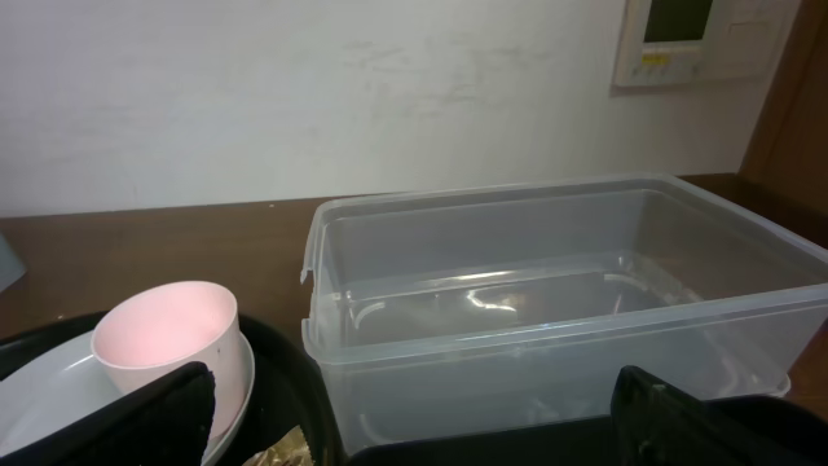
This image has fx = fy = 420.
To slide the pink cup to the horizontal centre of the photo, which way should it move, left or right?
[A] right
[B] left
[A] right

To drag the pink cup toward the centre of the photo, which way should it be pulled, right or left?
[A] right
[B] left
[A] right

